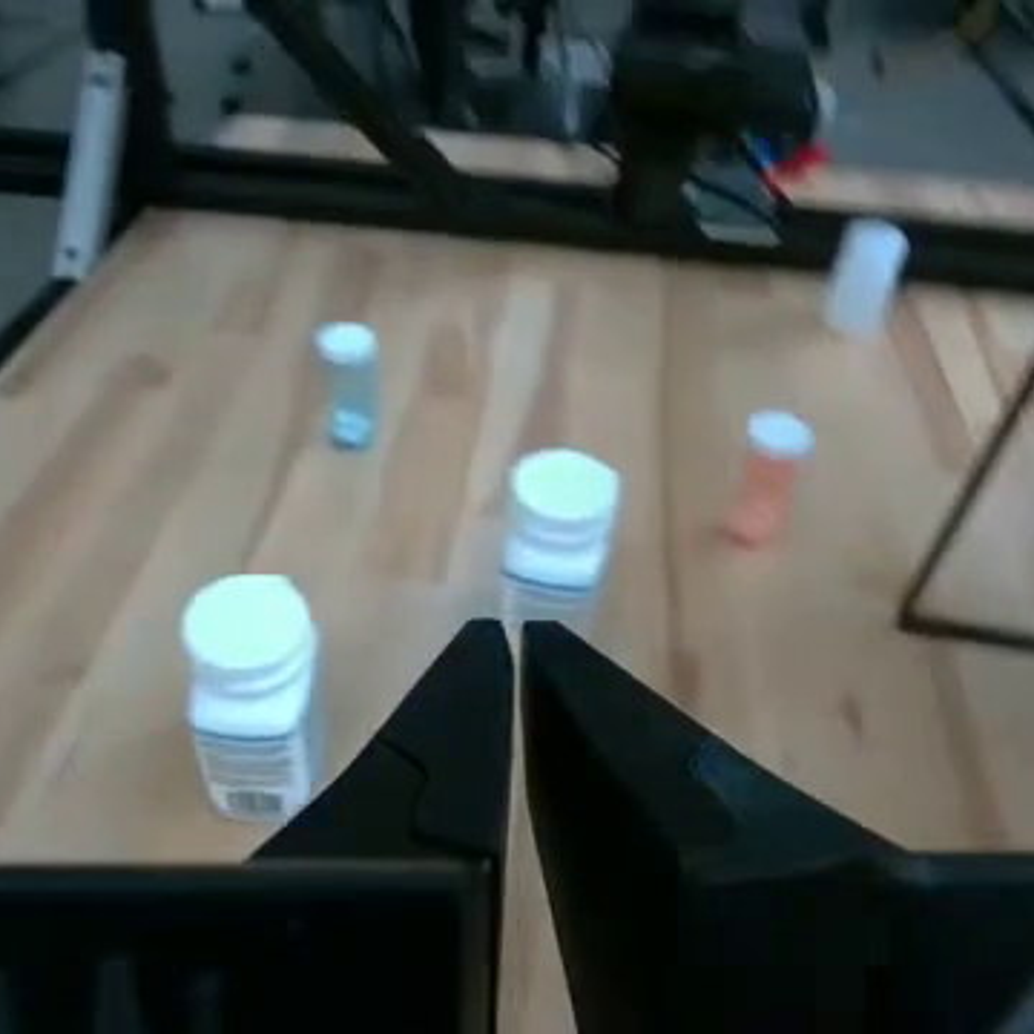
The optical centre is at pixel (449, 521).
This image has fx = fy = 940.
Input: Give three numbers, x, y, z, in centimeters: the position of the pink-capped vial relative to the camera, with axes x right, y up, z forward.
Output: (14.9, 3.1, 40.6)
Input: Can you work out the 3D position of the white bottle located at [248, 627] relative to the camera? Please use x right, y up, z forward and give the numbers in centimeters.
Output: (-5.9, -3.5, 28.9)
